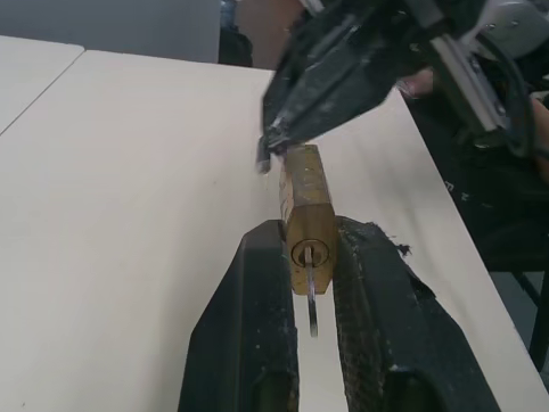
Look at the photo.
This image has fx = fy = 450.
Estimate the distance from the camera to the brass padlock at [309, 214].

3.7in

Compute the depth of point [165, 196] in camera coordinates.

13.4in

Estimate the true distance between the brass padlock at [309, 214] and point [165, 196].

10.3in

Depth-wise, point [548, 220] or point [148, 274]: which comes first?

point [148, 274]

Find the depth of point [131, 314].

10.0in

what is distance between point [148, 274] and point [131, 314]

1.2in

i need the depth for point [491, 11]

5.7in

